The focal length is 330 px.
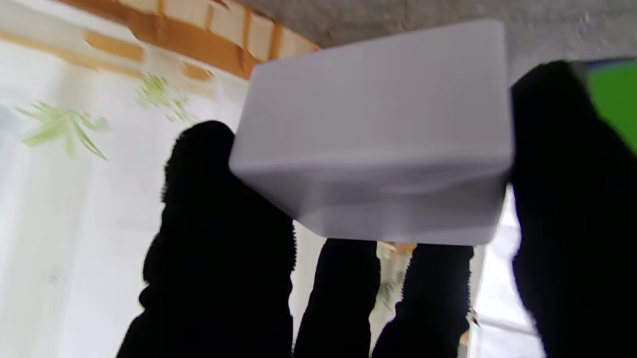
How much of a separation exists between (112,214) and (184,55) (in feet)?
0.726

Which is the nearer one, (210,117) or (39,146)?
(39,146)

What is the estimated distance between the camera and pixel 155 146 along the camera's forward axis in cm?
38.9

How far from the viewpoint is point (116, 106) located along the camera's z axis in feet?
1.223

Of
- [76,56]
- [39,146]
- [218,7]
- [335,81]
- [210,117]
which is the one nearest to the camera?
[335,81]

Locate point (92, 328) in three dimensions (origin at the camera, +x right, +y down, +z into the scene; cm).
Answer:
(-22.3, 14.8, 32.0)

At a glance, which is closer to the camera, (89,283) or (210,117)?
(89,283)

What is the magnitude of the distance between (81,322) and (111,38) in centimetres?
31.1

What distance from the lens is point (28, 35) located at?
33.5 centimetres

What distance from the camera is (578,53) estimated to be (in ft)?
1.591

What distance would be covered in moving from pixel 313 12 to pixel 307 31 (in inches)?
2.28

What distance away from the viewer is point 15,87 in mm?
321

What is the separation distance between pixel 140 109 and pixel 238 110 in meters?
0.127

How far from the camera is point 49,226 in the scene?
0.314 m

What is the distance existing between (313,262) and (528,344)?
5.341ft

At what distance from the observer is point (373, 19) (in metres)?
0.493

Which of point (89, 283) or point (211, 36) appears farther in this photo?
point (211, 36)

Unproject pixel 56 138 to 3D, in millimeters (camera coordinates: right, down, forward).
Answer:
(-265, -41, 332)

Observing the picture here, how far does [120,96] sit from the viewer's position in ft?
1.237

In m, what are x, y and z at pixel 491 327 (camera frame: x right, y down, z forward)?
(0.873, 0.747, 1.658)

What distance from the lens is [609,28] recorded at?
0.419 m

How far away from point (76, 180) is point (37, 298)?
0.380ft

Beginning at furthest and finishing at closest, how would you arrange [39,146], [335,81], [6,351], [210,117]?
[210,117]
[39,146]
[6,351]
[335,81]
